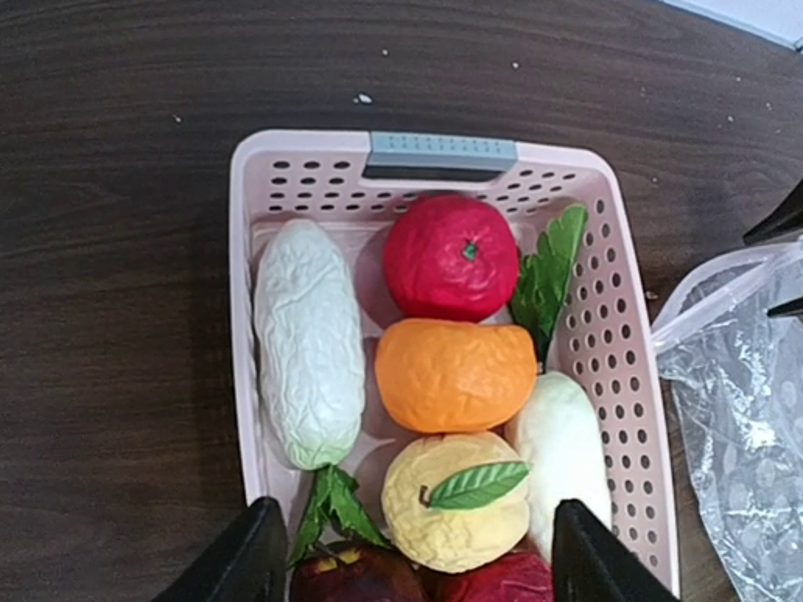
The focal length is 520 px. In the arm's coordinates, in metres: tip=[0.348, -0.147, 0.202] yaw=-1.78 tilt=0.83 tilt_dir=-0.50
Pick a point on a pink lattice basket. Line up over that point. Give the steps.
Pink lattice basket: at (606, 318)
Going straight down, the gripper lands at: (316, 472)
Gap right in the picture ≈ 0.156 m
Gap up in the picture ≈ 0.084 m
Picture right, in the arm's axes = (cos(yaw), sin(yaw)) = (cos(-1.78), sin(-1.78)) = (-0.208, -0.978)
Picture up, in the arm's axes = (-sin(yaw), cos(yaw)) = (0.978, -0.208)
Move = gap right × picture right + gap up × picture up = 0.156 × (-0.208, -0.978) + 0.084 × (0.978, -0.208) = (0.050, -0.170) m
Target = tip + move = (0.348, -0.147) + (0.050, -0.170) = (0.398, -0.317) m
Length of the move = √(0.050² + (-0.170)²) = 0.177 m
Lined up already (within 0.02 m)? 0.177 ≥ 0.02, so no
